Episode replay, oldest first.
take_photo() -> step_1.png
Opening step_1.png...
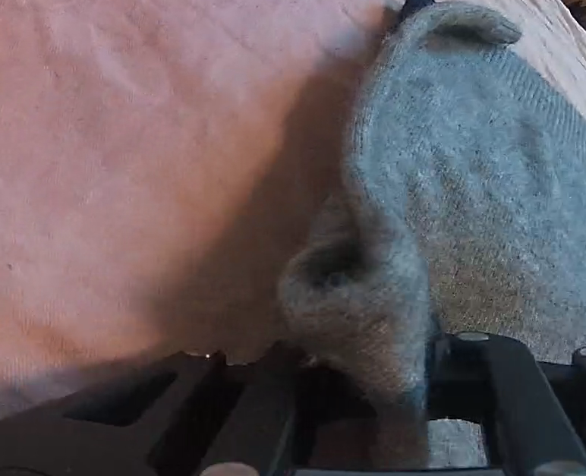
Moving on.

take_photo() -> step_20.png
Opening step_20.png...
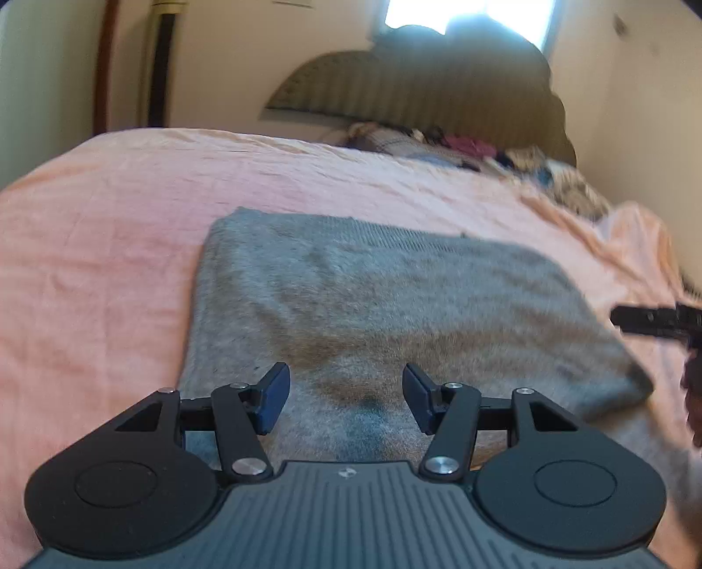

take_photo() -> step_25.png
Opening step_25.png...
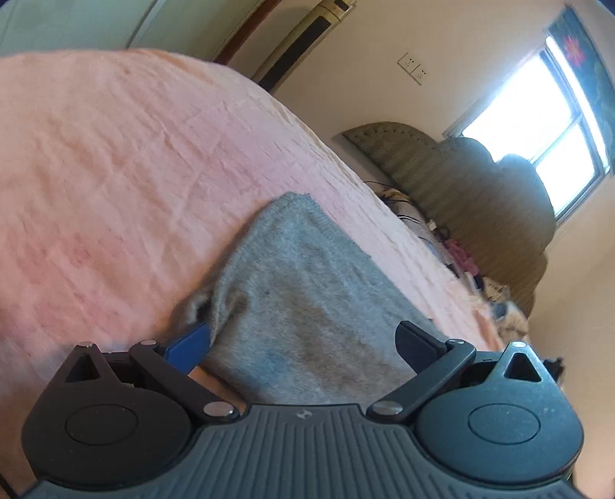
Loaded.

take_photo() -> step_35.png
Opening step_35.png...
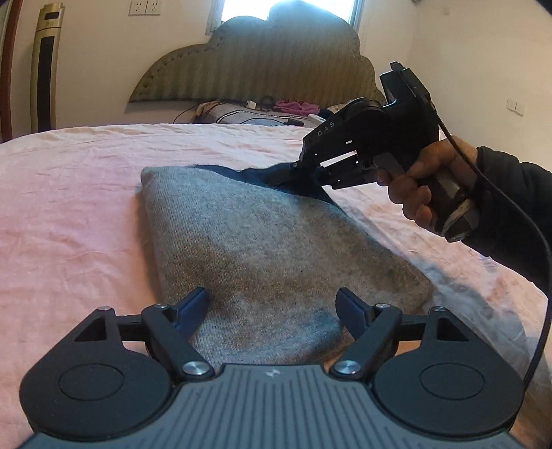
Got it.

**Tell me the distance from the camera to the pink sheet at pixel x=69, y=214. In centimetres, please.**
22.3

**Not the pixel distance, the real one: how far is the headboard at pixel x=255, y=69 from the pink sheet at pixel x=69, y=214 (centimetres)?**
141.0

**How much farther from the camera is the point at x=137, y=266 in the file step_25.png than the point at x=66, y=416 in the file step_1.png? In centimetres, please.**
7.3

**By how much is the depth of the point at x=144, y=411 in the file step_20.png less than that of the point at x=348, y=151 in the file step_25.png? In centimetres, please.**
132.9

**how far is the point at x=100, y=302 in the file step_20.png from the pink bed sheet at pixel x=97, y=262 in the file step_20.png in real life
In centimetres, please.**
5.1

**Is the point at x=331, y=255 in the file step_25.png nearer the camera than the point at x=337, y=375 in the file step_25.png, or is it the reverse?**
point at x=337, y=375 in the file step_25.png

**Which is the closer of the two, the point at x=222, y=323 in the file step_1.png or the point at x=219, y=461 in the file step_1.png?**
point at x=219, y=461 in the file step_1.png

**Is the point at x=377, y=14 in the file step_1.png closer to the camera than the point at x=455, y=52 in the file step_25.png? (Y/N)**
Y

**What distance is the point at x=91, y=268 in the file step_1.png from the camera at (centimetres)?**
11.1

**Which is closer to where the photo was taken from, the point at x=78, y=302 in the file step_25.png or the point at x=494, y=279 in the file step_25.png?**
point at x=78, y=302 in the file step_25.png

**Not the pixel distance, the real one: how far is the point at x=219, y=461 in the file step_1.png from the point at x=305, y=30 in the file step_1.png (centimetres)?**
16.1

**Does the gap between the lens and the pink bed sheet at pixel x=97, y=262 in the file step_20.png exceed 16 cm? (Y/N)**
Y

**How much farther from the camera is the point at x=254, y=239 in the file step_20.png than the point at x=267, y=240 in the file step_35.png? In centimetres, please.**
9.3

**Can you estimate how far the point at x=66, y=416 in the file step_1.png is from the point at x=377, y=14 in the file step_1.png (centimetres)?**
20.9

